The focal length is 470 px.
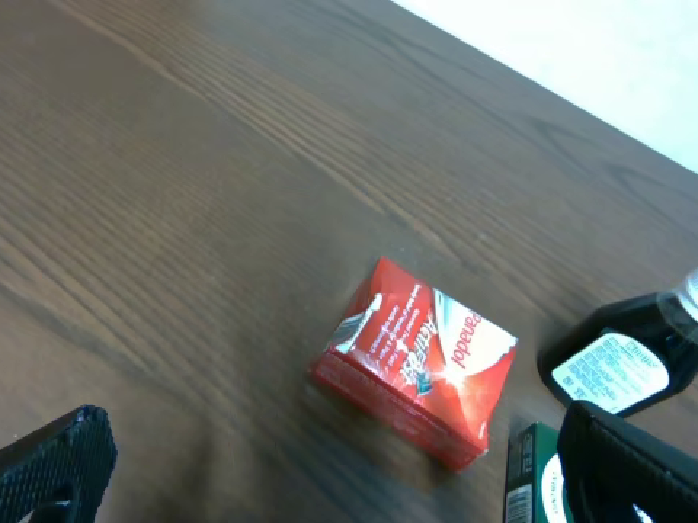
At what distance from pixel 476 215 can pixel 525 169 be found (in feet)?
0.334

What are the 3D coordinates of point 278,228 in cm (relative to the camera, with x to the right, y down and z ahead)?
(-4.4, -2.0, 28.7)

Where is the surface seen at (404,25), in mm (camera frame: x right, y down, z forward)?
(63, -270, 542)

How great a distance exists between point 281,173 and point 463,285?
0.141 meters

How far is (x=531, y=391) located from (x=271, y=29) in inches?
14.88

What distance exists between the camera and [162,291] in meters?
0.235

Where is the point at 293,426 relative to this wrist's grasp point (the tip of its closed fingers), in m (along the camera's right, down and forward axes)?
(-0.020, 0.042, 0.121)

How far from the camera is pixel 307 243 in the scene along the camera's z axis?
28.8cm

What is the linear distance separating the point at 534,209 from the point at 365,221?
0.158m

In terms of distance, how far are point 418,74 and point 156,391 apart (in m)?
0.395

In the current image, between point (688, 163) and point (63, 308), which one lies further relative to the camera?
point (688, 163)

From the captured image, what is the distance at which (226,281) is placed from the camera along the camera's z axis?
252 mm

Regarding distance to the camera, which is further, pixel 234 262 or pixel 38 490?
pixel 234 262

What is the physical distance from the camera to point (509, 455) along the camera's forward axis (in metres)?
0.242

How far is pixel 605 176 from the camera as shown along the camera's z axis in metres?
0.466

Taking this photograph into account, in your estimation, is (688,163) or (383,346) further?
(688,163)

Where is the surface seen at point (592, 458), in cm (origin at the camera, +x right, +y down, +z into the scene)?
(4.3, 3.5, 8.6)

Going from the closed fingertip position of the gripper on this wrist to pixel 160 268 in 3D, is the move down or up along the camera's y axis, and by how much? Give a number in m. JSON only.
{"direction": "up", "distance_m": 0.030}

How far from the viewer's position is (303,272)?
0.273m

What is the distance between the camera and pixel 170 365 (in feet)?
0.702

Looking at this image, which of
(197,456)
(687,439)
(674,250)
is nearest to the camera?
(197,456)

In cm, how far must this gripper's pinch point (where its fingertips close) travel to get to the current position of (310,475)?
12.6

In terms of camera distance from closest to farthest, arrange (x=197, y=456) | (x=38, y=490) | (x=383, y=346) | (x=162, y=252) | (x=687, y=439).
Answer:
(x=38, y=490)
(x=197, y=456)
(x=383, y=346)
(x=162, y=252)
(x=687, y=439)

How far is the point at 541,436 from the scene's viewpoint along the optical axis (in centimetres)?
22.8

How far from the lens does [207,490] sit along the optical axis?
18.8 centimetres

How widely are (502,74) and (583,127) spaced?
106mm

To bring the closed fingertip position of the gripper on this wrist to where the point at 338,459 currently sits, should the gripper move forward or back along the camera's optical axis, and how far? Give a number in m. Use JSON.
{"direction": "forward", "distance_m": 0.119}
